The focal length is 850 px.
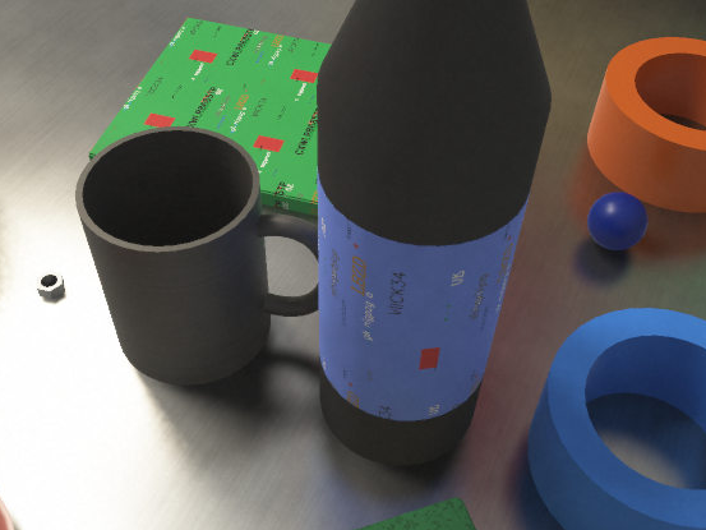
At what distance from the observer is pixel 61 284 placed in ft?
1.467

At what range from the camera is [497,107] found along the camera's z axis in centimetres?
24.6

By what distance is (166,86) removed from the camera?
1.814 feet

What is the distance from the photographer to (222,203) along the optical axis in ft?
1.384

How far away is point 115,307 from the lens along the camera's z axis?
1.269 ft

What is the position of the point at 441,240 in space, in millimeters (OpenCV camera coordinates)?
(29, -8, 275)

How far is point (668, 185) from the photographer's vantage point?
0.492 m

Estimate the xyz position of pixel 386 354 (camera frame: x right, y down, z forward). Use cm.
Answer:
(1.3, 3.4, 32.5)

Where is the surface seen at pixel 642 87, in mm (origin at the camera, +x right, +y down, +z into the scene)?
(186, -114, 541)

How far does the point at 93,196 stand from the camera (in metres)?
0.381

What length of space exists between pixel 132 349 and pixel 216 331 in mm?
47

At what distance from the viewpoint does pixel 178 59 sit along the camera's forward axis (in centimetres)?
57.2

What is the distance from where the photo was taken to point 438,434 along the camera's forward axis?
14.75 inches
